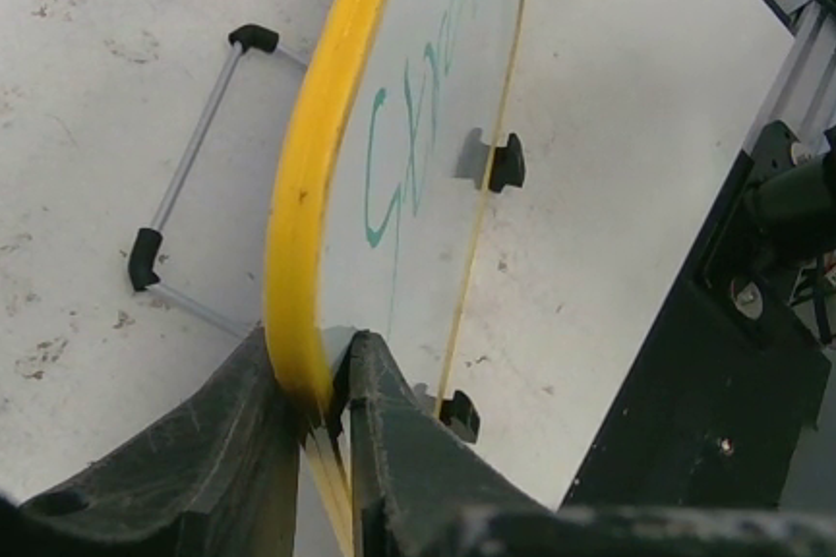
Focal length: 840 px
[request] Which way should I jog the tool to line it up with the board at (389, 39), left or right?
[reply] right
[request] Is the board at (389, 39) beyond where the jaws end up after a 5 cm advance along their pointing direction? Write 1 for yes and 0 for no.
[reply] 0
